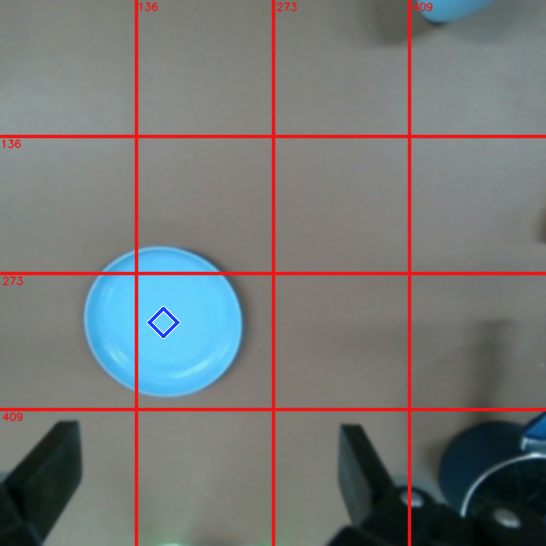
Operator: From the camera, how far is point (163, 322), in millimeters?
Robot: 573 millimetres
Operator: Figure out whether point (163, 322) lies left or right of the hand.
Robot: left
